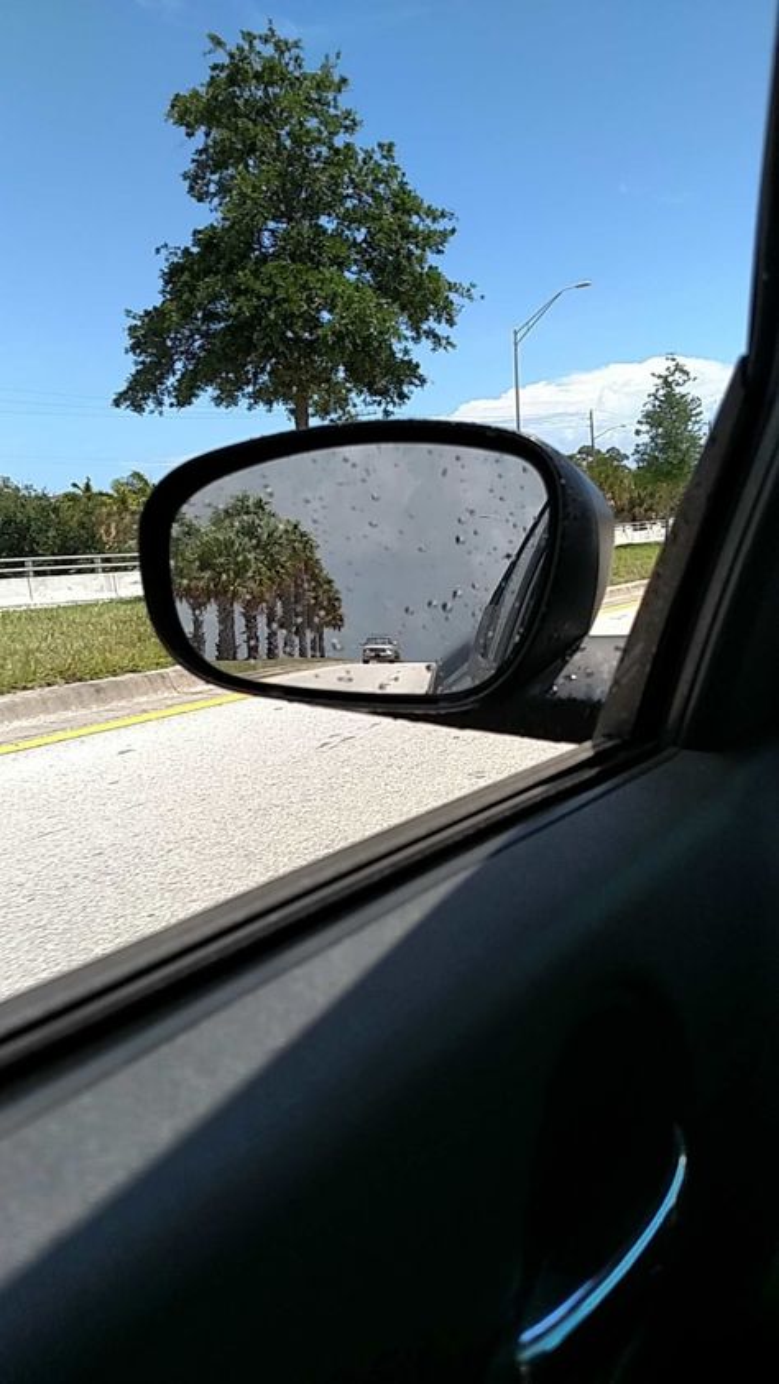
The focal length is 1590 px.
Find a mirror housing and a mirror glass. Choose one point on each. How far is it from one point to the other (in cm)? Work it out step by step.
Mirror housing: at (449, 689), depth: about 73.4 cm
Mirror glass: at (365, 566), depth: about 75.2 cm
Difference across the image: about 7.0 cm
Depth difference = 75.2 - 73.4 = 1.8 cm
Total distance = sqrt(difference across the image^2 + depth difference^2) = sqrt(7.0^2 + 1.8^2) = 7.2 cm
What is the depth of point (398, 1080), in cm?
50.7
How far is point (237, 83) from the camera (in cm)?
78.9
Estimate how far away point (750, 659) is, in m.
0.696
